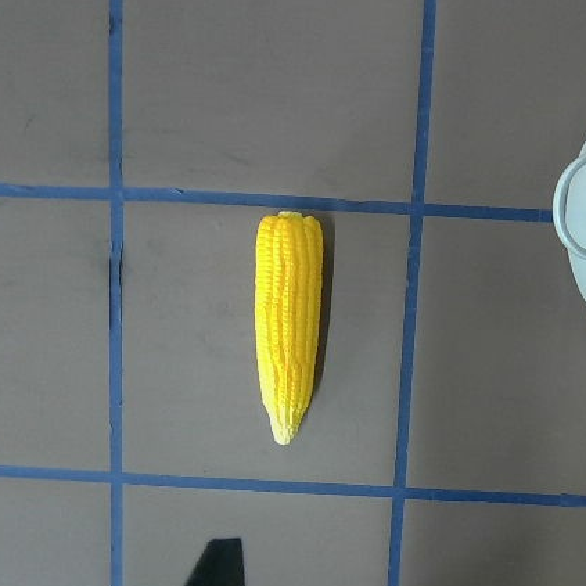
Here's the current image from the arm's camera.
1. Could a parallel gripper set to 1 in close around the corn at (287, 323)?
No
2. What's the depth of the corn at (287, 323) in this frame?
Around 48.0 cm
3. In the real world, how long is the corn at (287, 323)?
Around 18.2 cm
